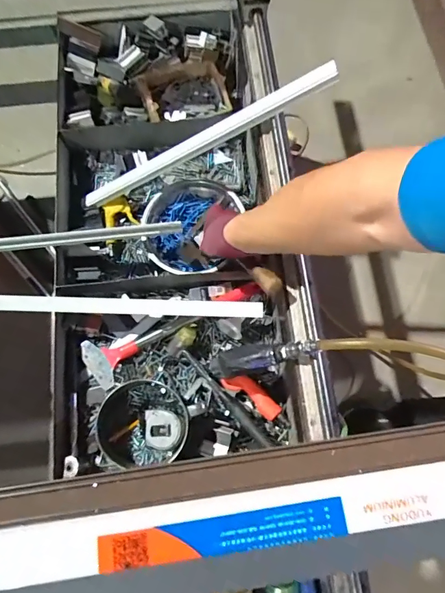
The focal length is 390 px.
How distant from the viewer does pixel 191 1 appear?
899 mm

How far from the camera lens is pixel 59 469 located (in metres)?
0.651

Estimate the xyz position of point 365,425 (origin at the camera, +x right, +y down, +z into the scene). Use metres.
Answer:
(0.418, 0.375, 1.135)

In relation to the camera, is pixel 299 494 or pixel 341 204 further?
pixel 341 204

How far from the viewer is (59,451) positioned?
666mm

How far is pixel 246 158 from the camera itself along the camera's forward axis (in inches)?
34.49

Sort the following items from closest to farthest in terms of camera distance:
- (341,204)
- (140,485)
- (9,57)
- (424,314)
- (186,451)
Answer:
(140,485)
(341,204)
(186,451)
(9,57)
(424,314)

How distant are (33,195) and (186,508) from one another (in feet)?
4.846

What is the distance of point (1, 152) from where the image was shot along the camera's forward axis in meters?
1.609

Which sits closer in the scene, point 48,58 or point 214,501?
point 214,501

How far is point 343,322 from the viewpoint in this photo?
1.269 m

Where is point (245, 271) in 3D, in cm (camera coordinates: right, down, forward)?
(4.3, -4.8, 73.7)

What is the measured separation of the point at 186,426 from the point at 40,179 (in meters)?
1.213

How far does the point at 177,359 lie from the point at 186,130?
1.623ft

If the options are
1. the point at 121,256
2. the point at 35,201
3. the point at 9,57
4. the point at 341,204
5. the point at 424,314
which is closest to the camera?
the point at 341,204

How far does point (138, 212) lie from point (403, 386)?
927 millimetres

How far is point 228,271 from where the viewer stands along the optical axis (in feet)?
2.410

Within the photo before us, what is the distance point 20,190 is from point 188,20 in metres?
0.903

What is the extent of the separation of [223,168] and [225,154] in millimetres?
31

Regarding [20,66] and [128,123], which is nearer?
[128,123]

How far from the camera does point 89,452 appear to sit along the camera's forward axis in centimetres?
69.5

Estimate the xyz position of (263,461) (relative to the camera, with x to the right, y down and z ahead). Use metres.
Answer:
(0.033, 0.132, 0.312)

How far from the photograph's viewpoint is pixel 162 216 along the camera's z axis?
2.681 feet
